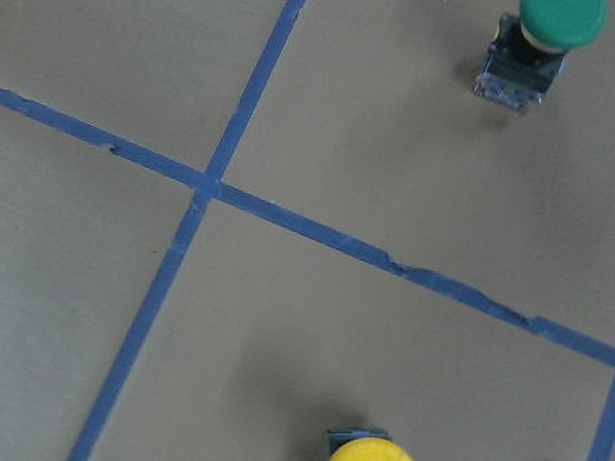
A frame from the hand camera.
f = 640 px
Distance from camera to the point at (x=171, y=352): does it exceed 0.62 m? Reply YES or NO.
NO.

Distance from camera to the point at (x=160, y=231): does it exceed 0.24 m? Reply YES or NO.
YES.

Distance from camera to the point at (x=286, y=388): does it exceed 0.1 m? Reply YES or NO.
YES.

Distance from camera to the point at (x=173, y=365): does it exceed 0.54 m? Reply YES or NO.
NO.

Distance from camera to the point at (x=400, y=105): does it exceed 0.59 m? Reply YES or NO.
NO.

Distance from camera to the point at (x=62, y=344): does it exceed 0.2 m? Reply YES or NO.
YES.

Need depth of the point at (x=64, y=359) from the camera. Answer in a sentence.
The point at (x=64, y=359) sits 0.331 m from the camera.

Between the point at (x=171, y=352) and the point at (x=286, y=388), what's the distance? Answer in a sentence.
The point at (x=171, y=352) and the point at (x=286, y=388) are 0.063 m apart.

